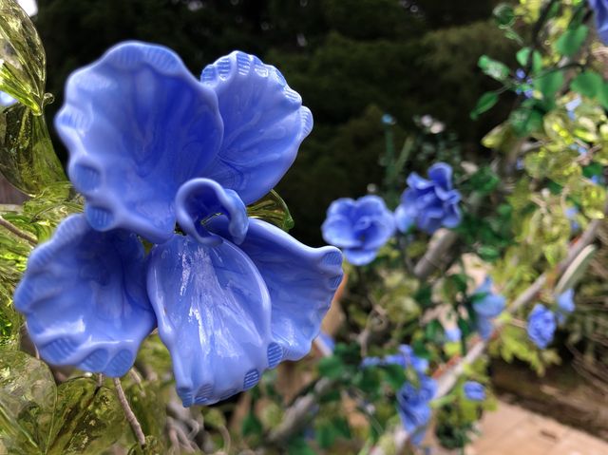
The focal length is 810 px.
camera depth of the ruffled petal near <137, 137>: 21 cm
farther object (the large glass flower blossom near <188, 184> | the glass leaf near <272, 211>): the glass leaf
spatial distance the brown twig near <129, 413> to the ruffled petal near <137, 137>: 10 cm
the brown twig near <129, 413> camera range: 27 cm
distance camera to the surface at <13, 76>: 26 cm
